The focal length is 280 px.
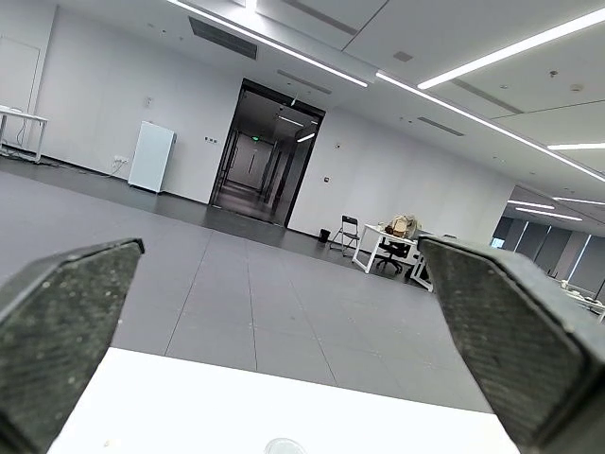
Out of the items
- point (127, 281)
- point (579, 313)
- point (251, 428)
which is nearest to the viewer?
point (579, 313)

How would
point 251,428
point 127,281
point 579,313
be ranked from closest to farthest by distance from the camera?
1. point 579,313
2. point 127,281
3. point 251,428

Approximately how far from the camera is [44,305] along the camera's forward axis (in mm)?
55

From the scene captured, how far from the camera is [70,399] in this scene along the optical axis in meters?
0.063

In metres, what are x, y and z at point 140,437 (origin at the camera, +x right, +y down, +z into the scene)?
(-0.159, 0.210, 0.297)

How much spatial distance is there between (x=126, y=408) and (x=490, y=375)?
15.12 inches

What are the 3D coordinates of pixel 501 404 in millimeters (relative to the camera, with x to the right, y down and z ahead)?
(45, 37, 62)

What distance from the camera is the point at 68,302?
62 millimetres

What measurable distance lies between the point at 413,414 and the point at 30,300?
0.566 meters

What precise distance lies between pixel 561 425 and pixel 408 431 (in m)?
0.485

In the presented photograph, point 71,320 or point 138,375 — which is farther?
point 138,375

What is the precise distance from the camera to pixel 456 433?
463 millimetres

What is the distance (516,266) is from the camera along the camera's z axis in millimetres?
61

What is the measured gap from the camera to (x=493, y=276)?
62 mm

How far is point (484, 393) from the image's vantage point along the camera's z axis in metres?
0.068

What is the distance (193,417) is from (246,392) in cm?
8.3

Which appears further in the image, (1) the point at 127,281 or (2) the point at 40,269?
(1) the point at 127,281

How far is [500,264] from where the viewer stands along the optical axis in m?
0.062

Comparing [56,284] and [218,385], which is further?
[218,385]

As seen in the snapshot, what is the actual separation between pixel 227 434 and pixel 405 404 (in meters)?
0.317

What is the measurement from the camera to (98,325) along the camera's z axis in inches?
2.89

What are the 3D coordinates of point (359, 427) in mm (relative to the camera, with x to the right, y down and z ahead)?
(93, 275, 410)
